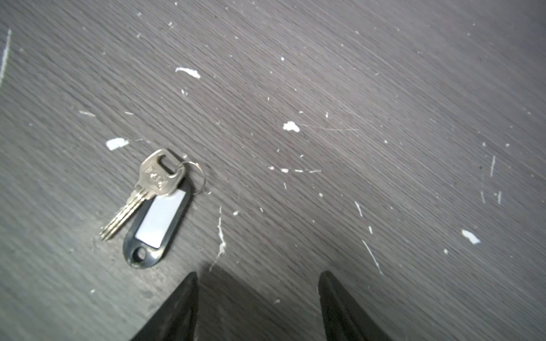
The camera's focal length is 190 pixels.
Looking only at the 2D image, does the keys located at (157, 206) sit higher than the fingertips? Yes.
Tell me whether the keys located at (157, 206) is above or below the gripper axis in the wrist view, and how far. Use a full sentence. Looking through the wrist camera, the vertical separation between the gripper's forward line and the keys located at (157, 206) is 0.027 meters up.
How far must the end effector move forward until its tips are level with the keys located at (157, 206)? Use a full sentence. The approach-axis offset between the TCP and the keys located at (157, 206) is 0.020 meters.
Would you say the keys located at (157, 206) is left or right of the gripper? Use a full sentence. The lateral correction needed for the keys located at (157, 206) is to the left.
